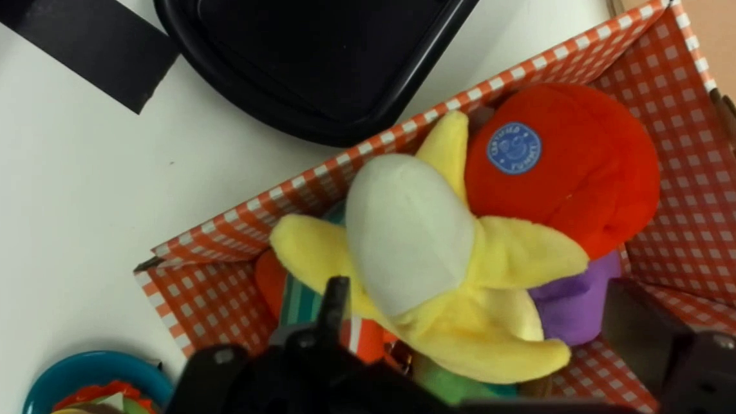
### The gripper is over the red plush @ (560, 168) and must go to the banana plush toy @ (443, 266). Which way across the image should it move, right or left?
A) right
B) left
B)

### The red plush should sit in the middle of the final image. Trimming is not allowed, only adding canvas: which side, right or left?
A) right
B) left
A)

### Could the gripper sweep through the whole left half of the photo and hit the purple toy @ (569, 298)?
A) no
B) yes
A)

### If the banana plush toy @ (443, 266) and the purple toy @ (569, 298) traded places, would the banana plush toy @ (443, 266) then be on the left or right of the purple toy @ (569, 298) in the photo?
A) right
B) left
A)

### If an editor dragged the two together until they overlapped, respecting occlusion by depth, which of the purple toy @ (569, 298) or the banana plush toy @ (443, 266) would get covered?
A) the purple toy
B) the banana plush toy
A)

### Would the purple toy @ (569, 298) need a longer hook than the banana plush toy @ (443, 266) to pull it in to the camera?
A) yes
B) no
A)

